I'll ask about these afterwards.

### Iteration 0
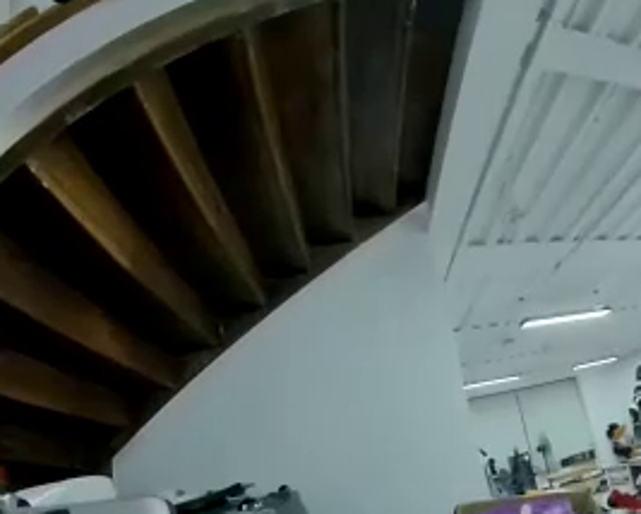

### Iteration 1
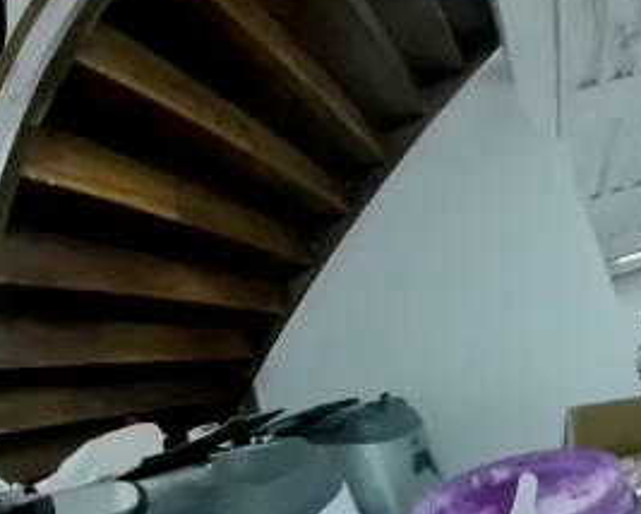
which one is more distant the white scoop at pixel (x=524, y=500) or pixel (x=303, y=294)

Pixel (x=303, y=294).

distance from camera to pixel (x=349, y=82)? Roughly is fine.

1.4 metres.

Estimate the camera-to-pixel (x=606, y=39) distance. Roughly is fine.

1.5 metres.

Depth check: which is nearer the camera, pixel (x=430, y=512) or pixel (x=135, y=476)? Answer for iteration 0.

Pixel (x=430, y=512).

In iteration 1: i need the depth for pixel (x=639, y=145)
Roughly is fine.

2.3 metres.

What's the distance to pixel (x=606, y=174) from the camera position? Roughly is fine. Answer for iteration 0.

1.9 metres.

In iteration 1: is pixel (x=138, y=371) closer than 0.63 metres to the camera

No.

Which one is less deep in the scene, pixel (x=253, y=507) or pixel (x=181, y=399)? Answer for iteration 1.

Pixel (x=253, y=507).

